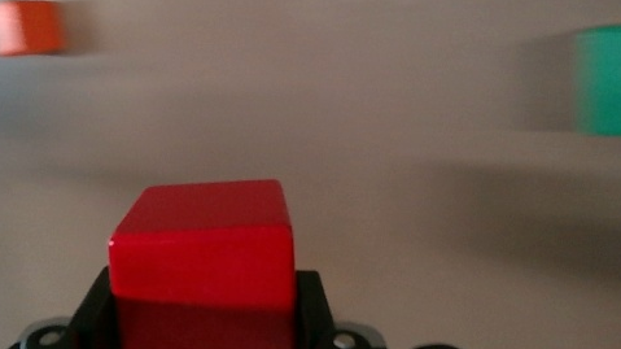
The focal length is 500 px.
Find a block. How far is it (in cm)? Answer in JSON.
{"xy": [205, 288], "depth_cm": 13.4}
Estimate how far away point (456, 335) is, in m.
0.326
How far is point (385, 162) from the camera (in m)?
0.336
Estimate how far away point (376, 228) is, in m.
0.347
